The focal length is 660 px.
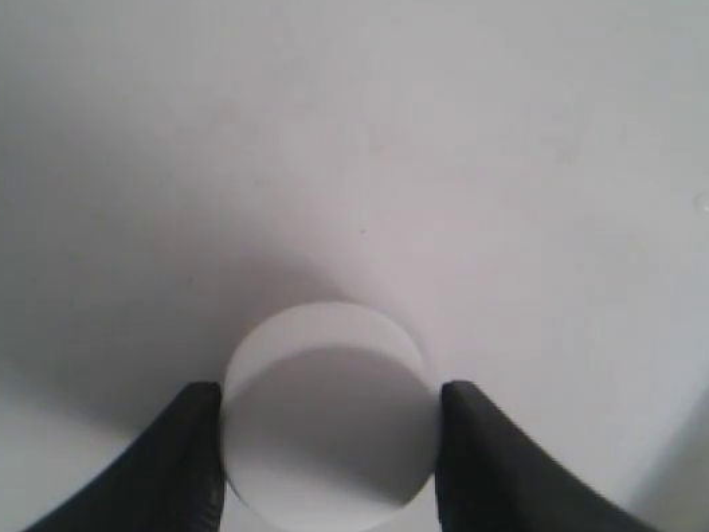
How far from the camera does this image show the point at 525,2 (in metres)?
0.118

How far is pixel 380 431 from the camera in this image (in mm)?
104

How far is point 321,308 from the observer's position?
11.6cm

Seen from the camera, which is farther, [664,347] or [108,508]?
[664,347]

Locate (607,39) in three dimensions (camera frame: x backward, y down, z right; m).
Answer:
(-0.121, -0.041, 0.045)

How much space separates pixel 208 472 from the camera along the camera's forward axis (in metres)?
0.086

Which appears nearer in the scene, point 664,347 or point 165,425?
point 165,425

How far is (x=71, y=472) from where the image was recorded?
0.129 metres

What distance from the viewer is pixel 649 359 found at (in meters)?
0.132

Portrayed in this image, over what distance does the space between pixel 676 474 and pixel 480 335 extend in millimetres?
48

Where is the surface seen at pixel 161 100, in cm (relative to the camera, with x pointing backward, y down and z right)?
(-11.7, -3.0, -3.5)

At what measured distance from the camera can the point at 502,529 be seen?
0.074 meters

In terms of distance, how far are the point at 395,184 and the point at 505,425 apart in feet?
0.159

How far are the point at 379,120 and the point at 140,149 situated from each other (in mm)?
44

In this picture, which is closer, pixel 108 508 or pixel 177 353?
pixel 108 508

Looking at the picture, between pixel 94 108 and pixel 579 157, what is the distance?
8.9 centimetres

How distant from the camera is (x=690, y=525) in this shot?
0.135 metres

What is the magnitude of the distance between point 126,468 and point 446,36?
0.088 meters

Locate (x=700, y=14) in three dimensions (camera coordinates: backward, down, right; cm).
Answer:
(-12.1, -4.5, 6.1)

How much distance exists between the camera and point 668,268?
5.07 inches

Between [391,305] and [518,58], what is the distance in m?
0.051

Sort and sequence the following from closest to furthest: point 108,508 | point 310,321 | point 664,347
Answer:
point 108,508 → point 310,321 → point 664,347

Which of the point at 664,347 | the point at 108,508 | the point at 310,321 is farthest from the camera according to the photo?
the point at 664,347
